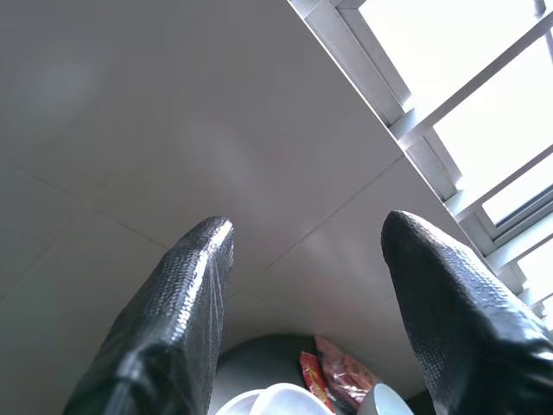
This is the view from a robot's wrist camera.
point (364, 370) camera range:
515mm.
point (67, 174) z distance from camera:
295mm.
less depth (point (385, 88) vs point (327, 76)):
Point (327, 76).
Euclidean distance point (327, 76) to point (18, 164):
262mm.
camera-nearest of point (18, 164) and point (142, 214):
Point (18, 164).
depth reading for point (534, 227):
601mm.
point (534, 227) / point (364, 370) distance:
386mm.
